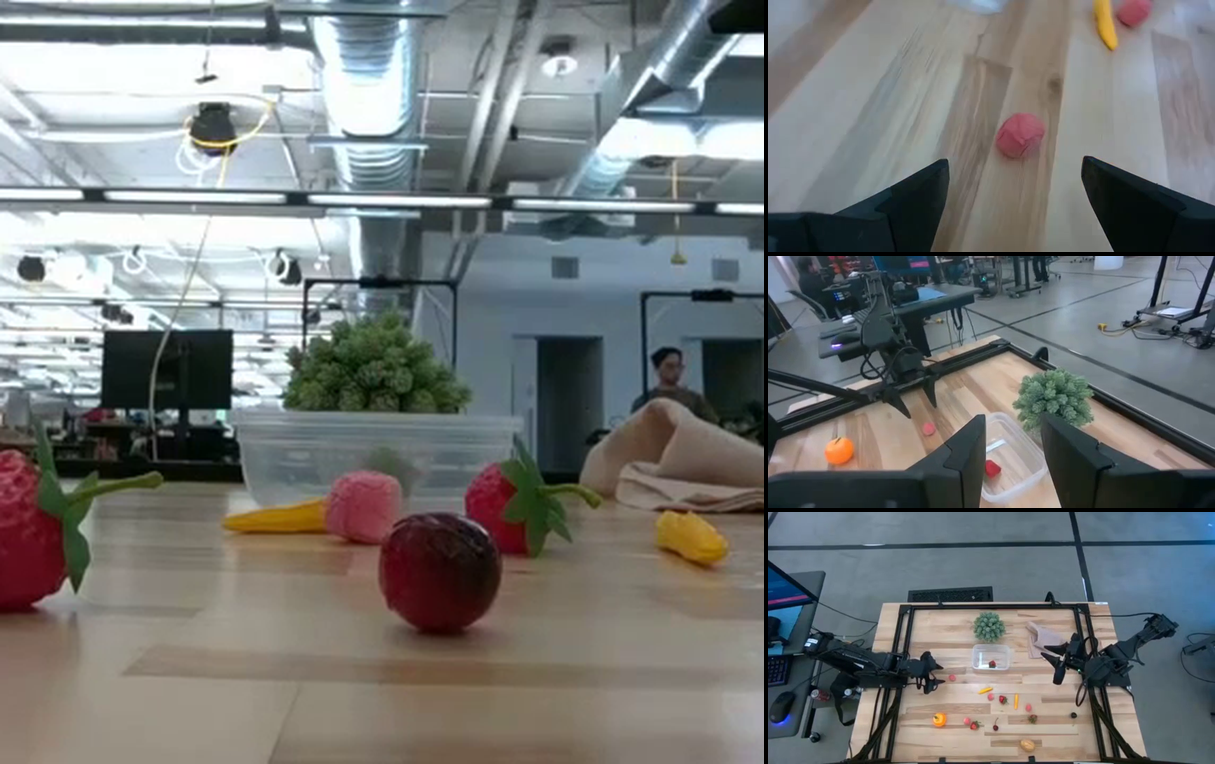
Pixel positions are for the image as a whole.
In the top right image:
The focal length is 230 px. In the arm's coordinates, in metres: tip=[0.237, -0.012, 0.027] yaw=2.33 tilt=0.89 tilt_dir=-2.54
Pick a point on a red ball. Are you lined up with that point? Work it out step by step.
Red ball: at (1020, 135)
Spot straight below the gripper: (999, 187)
Offset right in the image ≈ 0.009 m
Offset up in the image ≈ 0.025 m
Image right, in the arm's axes = (cos(yaw), sin(yaw)) = (cos(2.33), sin(2.33)) = (-0.688, 0.725)
Image up, in the arm's axes = (-sin(yaw), cos(yaw)) = (-0.725, -0.688)
Move = offset right × image right + offset up × image up = 0.009 × (-0.688, 0.725) + 0.025 × (-0.725, -0.688) = (-0.024, -0.011) m
Target = tip + move = (0.237, -0.012) + (-0.024, -0.011) = (0.213, -0.023) m
Length of the move = √((-0.024)² + (-0.011)²) = 0.026 m
Lined up (within 0.02 m)? 0.026 ≥ 0.02, so no
